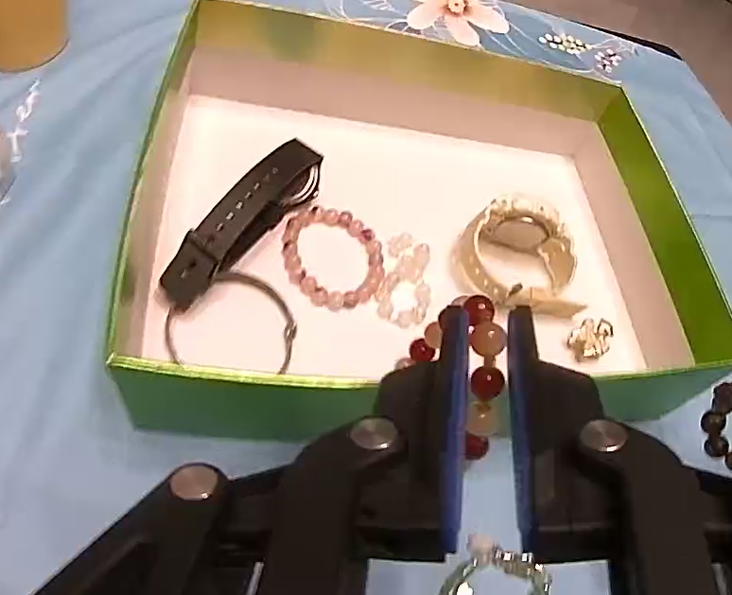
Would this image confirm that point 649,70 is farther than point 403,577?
Yes

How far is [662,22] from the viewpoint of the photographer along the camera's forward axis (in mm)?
1672

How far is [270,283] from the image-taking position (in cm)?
28.0

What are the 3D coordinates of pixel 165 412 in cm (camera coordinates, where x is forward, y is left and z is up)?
(20.8, 7.6, -4.5)

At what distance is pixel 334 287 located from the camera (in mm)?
289

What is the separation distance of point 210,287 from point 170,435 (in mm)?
74

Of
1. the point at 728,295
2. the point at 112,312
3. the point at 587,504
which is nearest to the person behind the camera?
the point at 587,504

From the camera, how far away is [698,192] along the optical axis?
1.381 ft

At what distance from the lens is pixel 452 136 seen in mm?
365

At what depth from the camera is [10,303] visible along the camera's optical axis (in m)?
0.235

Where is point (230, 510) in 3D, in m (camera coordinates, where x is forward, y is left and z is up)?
(0.078, 0.020, -0.031)

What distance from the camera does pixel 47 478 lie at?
20.6 cm

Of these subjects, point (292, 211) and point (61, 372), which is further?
point (292, 211)

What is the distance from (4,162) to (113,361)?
16.2 centimetres

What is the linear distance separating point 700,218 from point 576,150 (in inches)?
4.95

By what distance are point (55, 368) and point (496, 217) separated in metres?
0.235

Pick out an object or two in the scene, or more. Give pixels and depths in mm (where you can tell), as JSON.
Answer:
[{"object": "black watch strap", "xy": [244, 223], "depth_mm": 260}, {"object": "green box", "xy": [391, 41], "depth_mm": 298}, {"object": "gold watch", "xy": [518, 242], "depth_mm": 321}, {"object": "pink bead bracelet", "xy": [334, 261]}]

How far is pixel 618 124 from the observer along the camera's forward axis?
1.108 ft
